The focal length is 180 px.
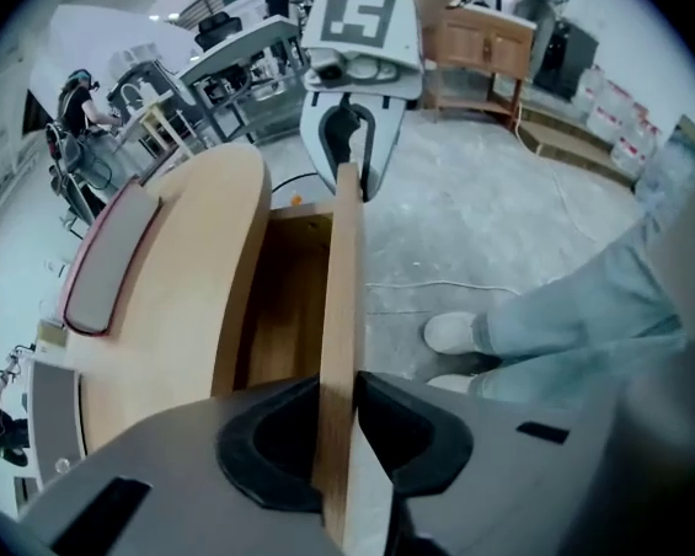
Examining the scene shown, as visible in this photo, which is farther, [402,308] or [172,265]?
[402,308]

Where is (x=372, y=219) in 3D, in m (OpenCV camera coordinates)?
(0.093, -0.219, 0.680)

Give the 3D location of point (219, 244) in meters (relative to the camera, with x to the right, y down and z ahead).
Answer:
(-0.082, -0.023, 0.104)

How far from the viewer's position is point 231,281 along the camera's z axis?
0.292 feet

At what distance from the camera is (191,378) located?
6.8cm

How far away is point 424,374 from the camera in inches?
17.18

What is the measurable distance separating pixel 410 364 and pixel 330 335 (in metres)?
0.443

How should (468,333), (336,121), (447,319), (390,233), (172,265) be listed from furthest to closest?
(390,233), (447,319), (468,333), (336,121), (172,265)

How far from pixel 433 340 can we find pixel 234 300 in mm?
480

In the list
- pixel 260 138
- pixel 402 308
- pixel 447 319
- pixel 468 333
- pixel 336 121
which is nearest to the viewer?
pixel 336 121

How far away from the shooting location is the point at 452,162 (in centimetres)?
76.9

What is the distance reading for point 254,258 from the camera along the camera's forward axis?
10.9 centimetres

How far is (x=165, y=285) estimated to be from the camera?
9.9 centimetres

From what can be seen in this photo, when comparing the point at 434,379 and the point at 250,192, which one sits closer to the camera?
the point at 250,192

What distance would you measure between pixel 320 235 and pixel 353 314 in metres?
0.083

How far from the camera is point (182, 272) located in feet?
0.329

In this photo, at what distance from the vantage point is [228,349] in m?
0.081

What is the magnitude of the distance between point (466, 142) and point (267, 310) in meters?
1.310

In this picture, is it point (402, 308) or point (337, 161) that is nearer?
point (337, 161)

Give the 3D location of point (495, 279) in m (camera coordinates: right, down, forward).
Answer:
(0.465, 0.002, 0.504)

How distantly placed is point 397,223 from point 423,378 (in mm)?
511

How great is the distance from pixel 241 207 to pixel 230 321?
81mm

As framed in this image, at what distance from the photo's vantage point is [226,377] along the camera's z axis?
79 millimetres
